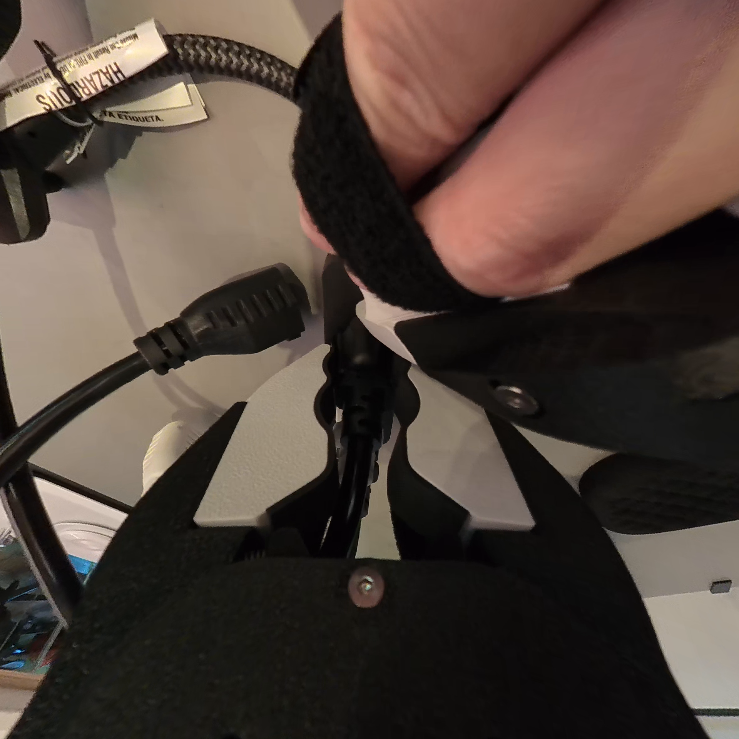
Query: how far away is the point at 25,701 from the camera in this shot
Give it in centimeters. Return JSON.
Result: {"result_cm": 21.0}
Query: For the log: distance between the point at 54,224 and the point at 302,424 in centimeters? Return JSON.
Result: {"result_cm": 15.3}
Query: Please report the distance between the lens and the point at 122,433. Give it in centimeters. Return JSON.
Result: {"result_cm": 23.2}
